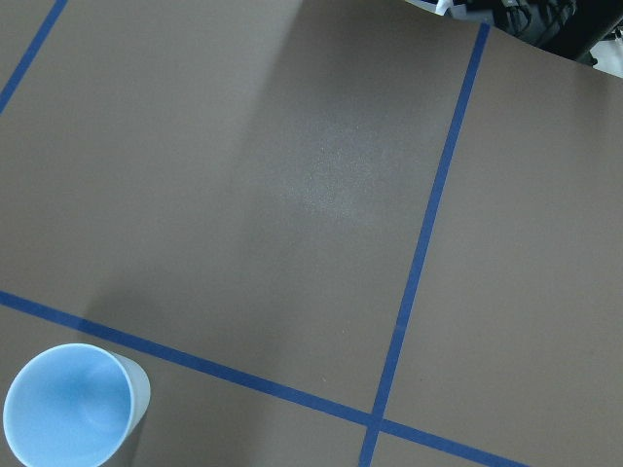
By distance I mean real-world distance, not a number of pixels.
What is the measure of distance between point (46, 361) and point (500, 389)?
13.77 inches

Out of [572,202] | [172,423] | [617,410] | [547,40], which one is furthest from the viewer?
[547,40]

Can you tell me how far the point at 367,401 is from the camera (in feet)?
1.21

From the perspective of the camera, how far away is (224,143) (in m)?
0.41

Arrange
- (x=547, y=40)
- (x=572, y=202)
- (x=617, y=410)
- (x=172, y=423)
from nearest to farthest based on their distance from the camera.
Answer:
(x=172, y=423) → (x=617, y=410) → (x=572, y=202) → (x=547, y=40)

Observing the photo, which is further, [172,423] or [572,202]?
[572,202]

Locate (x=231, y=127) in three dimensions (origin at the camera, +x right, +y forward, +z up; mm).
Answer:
(-74, 414, 96)

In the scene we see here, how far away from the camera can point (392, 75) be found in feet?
1.45

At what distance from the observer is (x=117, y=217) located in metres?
0.39

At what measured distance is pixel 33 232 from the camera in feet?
1.23

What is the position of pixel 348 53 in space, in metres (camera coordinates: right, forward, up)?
(0.037, 0.444, 0.177)

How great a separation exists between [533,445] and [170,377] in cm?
30.4

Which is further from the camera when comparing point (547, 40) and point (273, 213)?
point (547, 40)

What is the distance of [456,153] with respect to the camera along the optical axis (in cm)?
42.9

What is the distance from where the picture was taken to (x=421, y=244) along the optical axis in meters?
0.40

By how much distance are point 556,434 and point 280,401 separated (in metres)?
0.23

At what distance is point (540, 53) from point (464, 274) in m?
0.25

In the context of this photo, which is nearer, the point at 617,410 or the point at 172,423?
the point at 172,423

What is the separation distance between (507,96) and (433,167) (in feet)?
0.37

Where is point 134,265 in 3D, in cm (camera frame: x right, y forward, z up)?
(-14.8, 37.7, -2.8)

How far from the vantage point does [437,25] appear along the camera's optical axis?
0.46 m

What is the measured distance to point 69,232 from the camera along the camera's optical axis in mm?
378

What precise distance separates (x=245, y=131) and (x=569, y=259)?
32.2 centimetres
